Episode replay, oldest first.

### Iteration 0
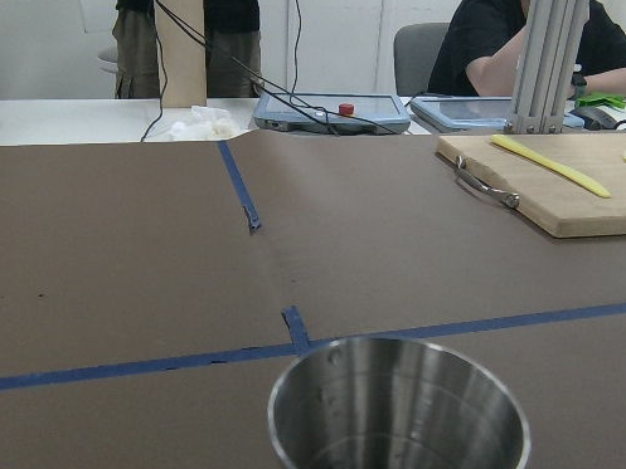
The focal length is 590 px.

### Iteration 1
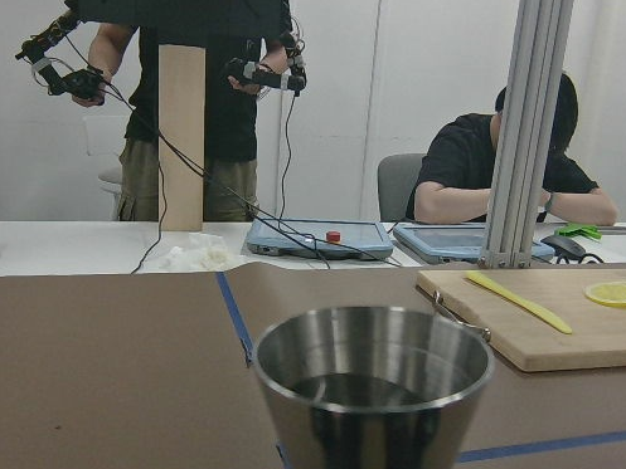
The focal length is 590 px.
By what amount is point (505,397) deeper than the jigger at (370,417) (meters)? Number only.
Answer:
0.292
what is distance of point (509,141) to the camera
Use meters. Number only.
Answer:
0.761
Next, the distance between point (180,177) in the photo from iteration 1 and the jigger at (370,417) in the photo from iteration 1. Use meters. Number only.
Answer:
1.146
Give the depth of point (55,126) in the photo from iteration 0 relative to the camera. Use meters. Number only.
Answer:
1.062
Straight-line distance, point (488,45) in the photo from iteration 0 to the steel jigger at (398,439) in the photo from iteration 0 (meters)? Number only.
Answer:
1.420
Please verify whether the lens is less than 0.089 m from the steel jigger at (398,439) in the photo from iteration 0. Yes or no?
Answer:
No
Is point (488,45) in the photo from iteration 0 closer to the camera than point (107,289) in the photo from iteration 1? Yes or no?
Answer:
No
